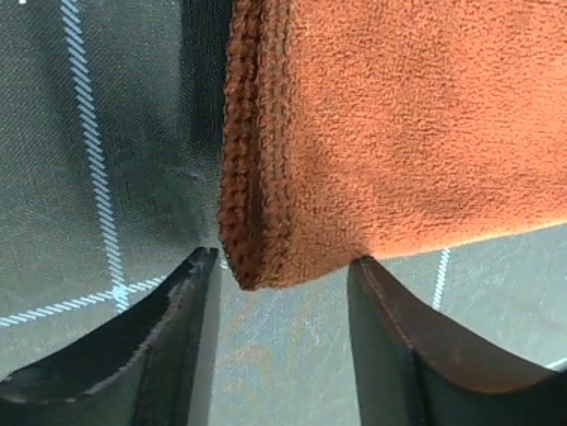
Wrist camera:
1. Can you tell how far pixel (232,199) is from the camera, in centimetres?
Approximately 13.4 cm.
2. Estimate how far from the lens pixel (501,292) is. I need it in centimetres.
22.3 cm.
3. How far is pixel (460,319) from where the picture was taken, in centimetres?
It's about 22.1 cm away.
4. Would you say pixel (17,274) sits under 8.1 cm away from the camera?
No.
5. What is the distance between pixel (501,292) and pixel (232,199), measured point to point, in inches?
I get 5.3 in.
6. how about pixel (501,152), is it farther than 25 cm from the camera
No.
